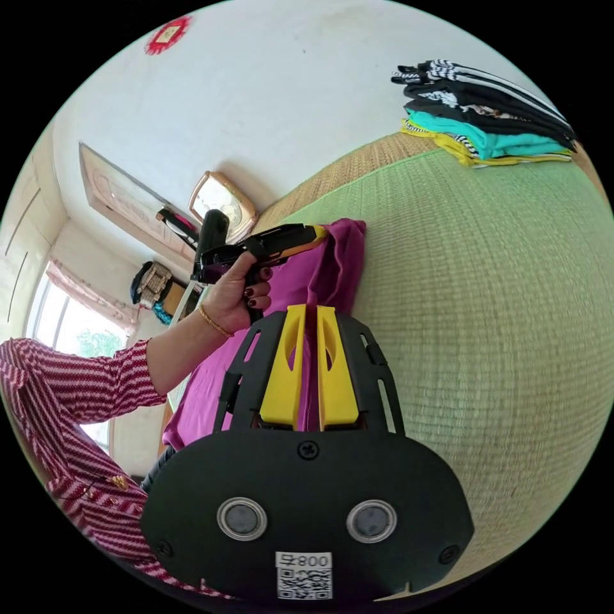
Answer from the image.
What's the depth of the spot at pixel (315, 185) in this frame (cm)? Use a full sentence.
The camera sees the spot at pixel (315, 185) at a depth of 52.8 centimetres.
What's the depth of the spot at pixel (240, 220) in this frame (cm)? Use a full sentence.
The camera sees the spot at pixel (240, 220) at a depth of 83.7 centimetres.
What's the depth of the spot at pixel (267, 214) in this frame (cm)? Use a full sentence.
The camera sees the spot at pixel (267, 214) at a depth of 75.8 centimetres.
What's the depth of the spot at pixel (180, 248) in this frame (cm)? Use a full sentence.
The camera sees the spot at pixel (180, 248) at a depth of 143.4 centimetres.
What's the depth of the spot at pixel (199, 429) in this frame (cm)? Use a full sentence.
The camera sees the spot at pixel (199, 429) at a depth of 32.9 centimetres.
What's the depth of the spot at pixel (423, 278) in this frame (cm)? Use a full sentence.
The camera sees the spot at pixel (423, 278) at a depth of 16.9 centimetres.
